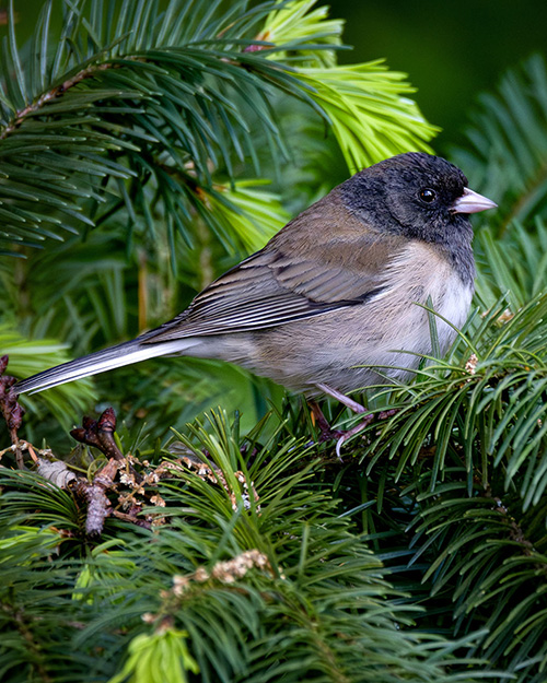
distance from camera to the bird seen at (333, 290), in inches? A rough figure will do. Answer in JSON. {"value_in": 12}
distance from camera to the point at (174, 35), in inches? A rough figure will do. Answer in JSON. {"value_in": 10}
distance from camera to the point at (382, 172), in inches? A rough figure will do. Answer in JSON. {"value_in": 13}
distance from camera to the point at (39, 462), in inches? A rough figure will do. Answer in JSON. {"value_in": 8}
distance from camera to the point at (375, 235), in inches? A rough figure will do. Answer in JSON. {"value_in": 13}
